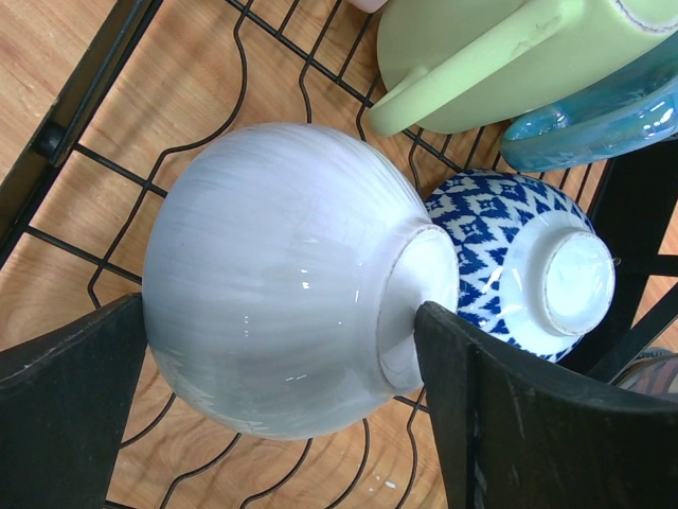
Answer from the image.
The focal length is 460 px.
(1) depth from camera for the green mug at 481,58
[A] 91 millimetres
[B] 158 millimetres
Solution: B
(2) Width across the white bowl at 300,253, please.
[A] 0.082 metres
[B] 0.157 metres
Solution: A
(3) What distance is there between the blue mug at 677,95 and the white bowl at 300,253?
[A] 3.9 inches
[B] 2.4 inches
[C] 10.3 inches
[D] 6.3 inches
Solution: D
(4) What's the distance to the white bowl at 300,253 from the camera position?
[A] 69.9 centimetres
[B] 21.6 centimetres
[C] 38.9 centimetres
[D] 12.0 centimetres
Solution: D
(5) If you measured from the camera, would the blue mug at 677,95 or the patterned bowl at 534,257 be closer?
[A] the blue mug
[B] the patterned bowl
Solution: A
